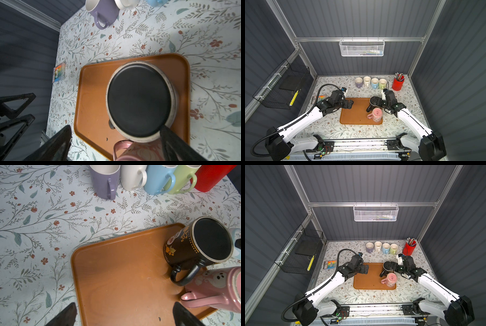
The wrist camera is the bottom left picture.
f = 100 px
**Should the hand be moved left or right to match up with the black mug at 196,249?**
right

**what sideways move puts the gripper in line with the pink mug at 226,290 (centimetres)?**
right by 19.8 cm

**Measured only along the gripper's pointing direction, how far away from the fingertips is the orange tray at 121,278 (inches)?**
5.8 in

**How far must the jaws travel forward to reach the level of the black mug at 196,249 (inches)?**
4.6 in

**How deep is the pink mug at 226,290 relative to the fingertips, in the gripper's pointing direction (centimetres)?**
7.3 cm

